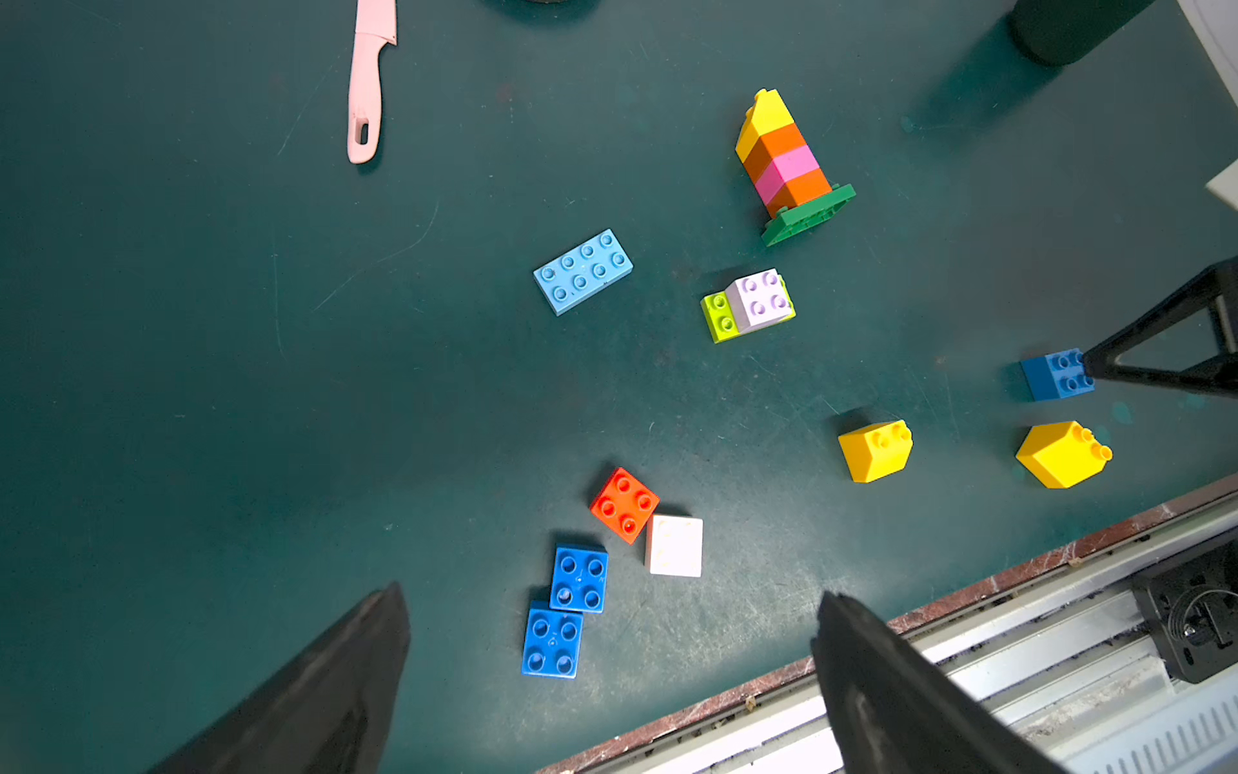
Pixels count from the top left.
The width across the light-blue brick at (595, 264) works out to 3.2 centimetres.
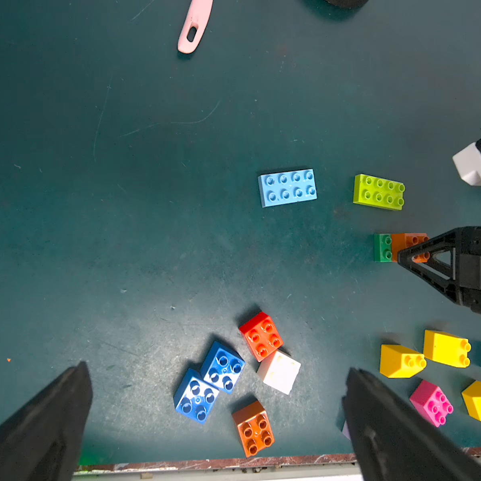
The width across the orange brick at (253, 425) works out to 3.2 centimetres.
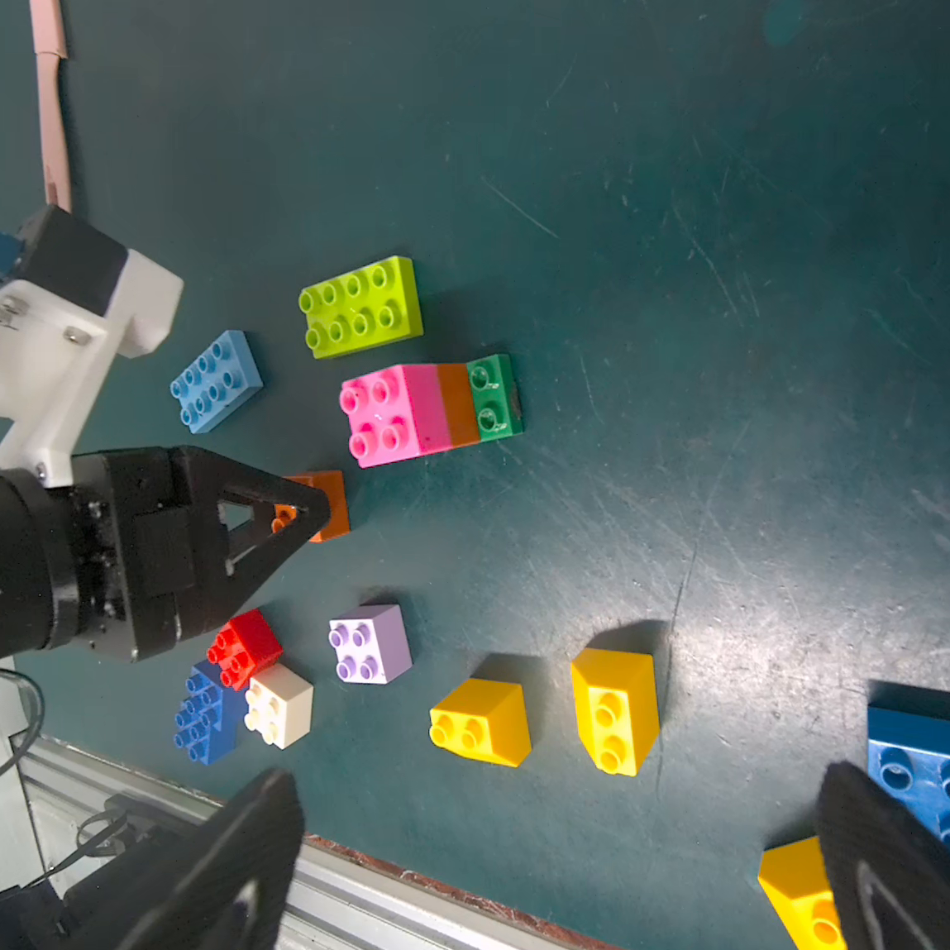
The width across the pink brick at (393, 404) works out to 3.8 centimetres.
